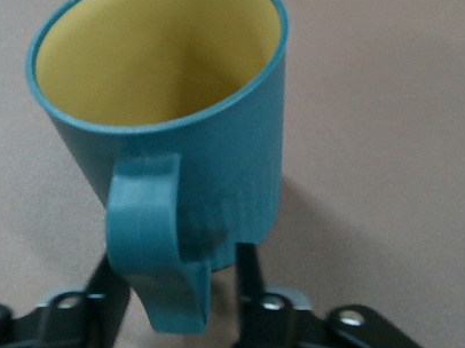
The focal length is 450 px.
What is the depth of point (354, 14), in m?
0.289
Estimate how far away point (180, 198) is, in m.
0.130
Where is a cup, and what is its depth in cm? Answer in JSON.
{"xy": [155, 71], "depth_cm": 18.6}
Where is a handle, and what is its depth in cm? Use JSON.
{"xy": [171, 285], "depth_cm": 11.8}
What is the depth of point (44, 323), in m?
0.108
